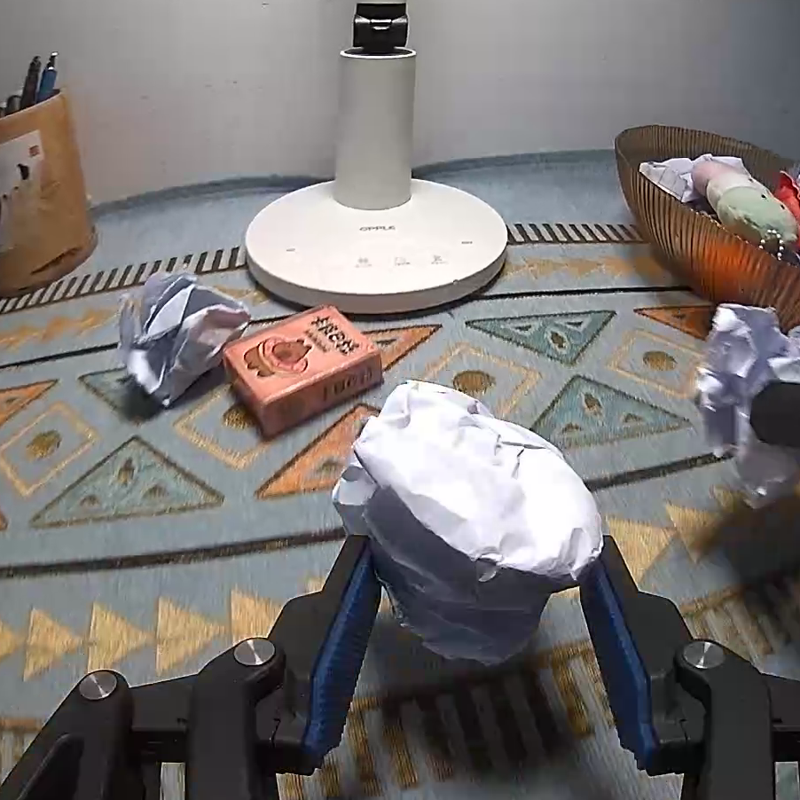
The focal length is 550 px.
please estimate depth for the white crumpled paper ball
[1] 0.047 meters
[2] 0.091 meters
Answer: [2]
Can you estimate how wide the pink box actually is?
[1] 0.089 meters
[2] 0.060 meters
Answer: [2]
